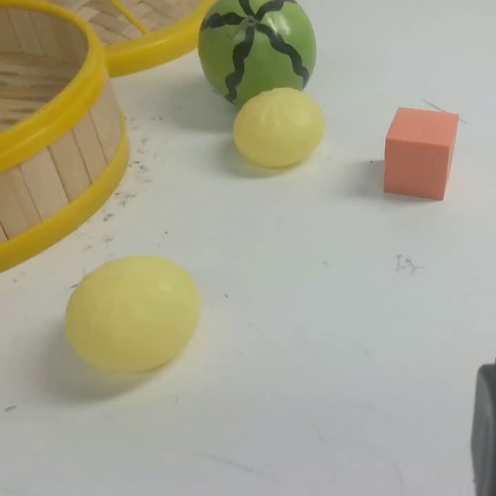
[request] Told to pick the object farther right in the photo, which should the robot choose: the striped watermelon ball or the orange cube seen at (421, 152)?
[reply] the orange cube
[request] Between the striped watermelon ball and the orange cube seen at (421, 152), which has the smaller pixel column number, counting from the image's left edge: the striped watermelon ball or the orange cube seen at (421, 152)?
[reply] the striped watermelon ball
